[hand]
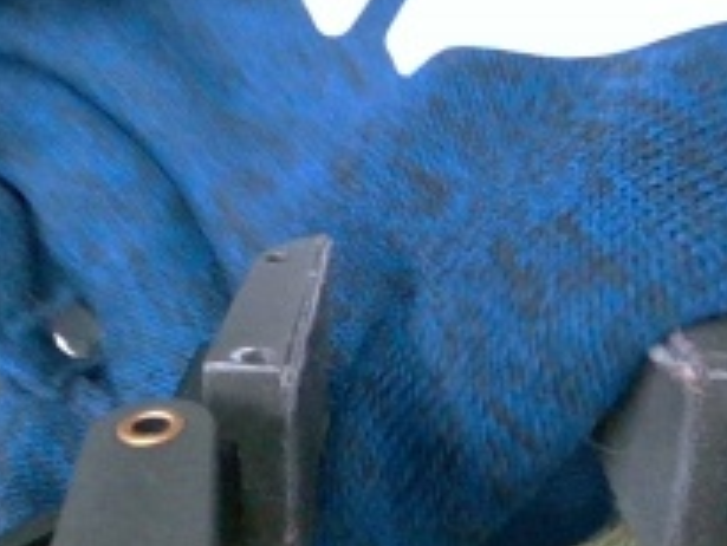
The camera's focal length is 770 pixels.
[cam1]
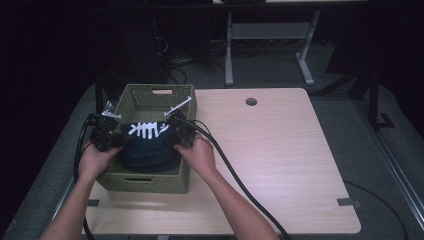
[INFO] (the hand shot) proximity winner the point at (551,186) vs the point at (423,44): The point at (551,186).
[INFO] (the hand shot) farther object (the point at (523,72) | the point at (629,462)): The point at (523,72).
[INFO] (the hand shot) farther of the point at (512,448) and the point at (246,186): The point at (246,186).
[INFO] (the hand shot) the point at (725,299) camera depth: 8.3cm.
